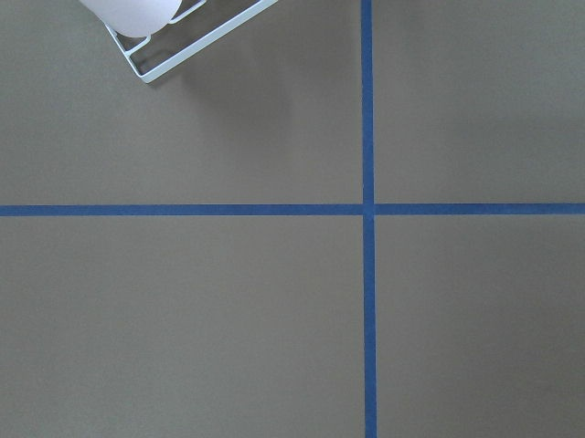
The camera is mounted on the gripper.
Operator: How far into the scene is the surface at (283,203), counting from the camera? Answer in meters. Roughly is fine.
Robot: About 0.38 meters.
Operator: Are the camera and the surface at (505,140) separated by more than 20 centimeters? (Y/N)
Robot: Y.
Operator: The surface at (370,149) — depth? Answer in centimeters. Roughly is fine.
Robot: About 38 centimeters.
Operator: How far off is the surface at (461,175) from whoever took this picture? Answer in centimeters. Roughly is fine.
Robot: About 38 centimeters.
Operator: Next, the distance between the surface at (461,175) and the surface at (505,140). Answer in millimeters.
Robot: About 51 millimeters.
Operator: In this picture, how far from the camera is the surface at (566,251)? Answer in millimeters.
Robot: About 367 millimeters.
